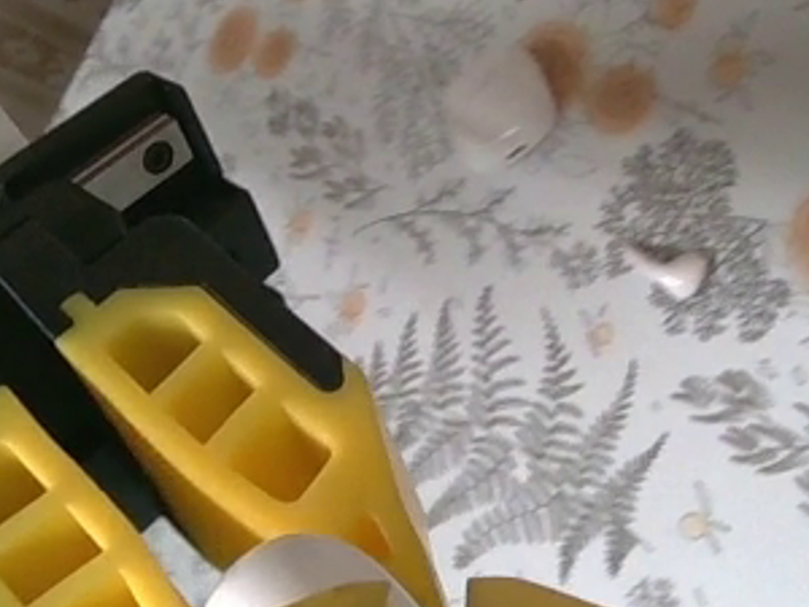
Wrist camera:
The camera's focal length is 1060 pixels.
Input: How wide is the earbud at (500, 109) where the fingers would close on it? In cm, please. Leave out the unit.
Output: 4.3
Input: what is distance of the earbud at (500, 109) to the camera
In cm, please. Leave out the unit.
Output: 41.0
